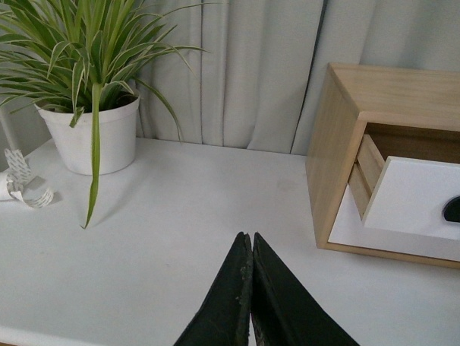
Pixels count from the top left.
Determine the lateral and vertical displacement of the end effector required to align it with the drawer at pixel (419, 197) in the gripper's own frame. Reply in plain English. Aligning the claw with the drawer at pixel (419, 197) in the gripper's frame takes 6.9 inches right and 3.1 inches down.
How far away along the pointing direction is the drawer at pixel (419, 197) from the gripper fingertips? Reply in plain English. Counting only the direction the gripper points, the drawer at pixel (419, 197) is ahead of the jaw tips by 6.0 inches.
